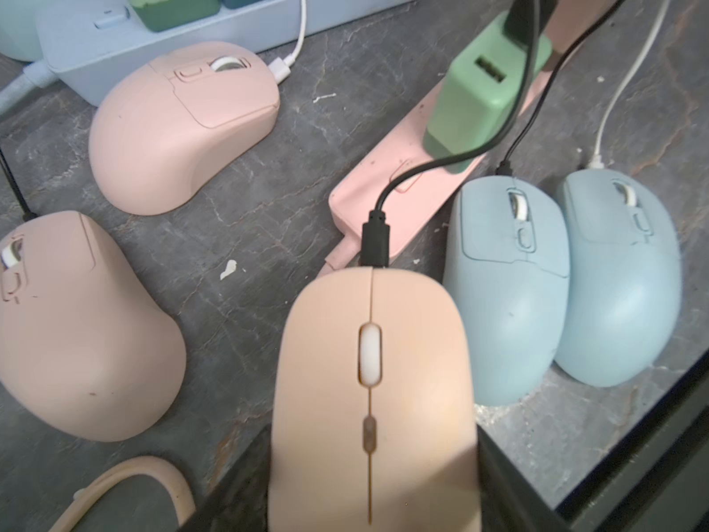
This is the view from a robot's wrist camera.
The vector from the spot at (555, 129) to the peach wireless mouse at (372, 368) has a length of 20.1 centimeters.
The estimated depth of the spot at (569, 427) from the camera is 15.0 centimeters.
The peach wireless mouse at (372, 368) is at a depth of 8.0 centimeters.
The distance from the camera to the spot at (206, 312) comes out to 16.3 centimeters.
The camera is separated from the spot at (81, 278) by 13.6 centimeters.
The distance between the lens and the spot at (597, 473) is 14.5 centimeters.
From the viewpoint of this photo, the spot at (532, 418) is 15.1 centimeters away.
